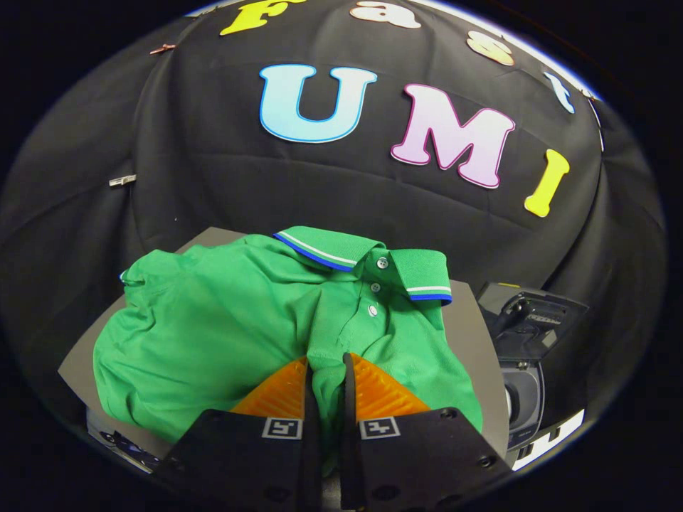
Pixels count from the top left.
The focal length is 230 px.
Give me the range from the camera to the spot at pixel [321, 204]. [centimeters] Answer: Roughly 69.8 cm.
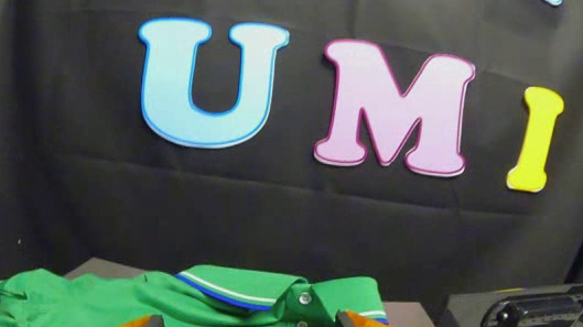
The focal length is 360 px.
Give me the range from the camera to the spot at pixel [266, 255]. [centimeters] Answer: Roughly 78.7 cm.
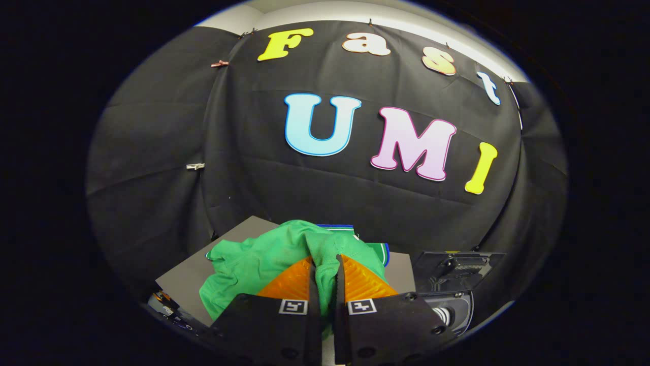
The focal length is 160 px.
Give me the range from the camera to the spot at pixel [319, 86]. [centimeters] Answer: Roughly 59.1 cm.
